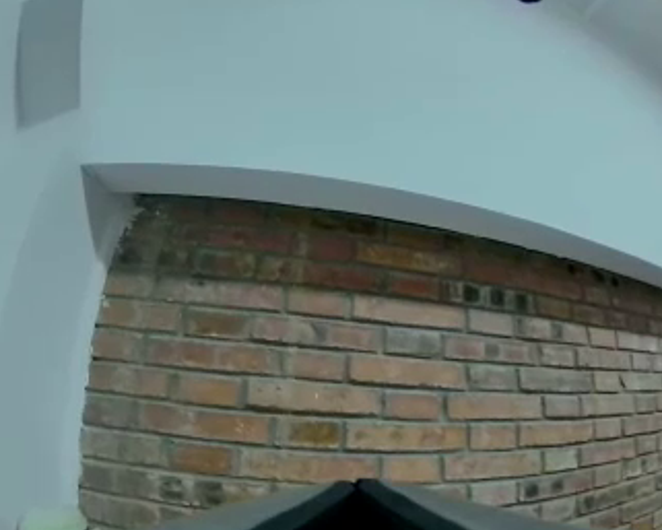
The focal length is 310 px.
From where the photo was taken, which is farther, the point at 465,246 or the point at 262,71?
the point at 465,246

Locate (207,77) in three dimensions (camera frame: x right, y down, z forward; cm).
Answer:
(-23.8, -36.8, 56.6)

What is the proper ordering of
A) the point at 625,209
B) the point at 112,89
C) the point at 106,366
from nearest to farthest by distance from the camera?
the point at 106,366
the point at 112,89
the point at 625,209

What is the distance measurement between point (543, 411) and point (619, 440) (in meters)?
0.298

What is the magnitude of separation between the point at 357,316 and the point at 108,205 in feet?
1.726

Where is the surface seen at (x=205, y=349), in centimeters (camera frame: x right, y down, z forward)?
(-22.1, 14.0, 51.2)

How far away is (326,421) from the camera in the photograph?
1.583ft

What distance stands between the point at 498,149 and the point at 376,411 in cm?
57.9

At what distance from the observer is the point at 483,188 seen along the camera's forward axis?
0.546m

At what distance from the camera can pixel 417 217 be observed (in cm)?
58.3

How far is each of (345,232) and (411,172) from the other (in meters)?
0.179

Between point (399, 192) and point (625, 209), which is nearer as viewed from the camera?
point (399, 192)

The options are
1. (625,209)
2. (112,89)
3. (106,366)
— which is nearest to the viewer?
(106,366)

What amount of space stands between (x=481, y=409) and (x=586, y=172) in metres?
0.640

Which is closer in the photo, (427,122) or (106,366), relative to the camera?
(106,366)

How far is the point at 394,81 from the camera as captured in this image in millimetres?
631

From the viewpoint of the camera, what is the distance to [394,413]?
500 mm

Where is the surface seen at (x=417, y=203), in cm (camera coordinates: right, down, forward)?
(15.1, -11.2, 54.5)

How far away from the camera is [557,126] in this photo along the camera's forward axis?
0.692m

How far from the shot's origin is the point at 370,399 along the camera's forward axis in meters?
0.507

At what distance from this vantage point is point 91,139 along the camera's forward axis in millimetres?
481

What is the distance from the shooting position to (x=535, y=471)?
47.1 centimetres

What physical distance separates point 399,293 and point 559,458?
1.700 feet
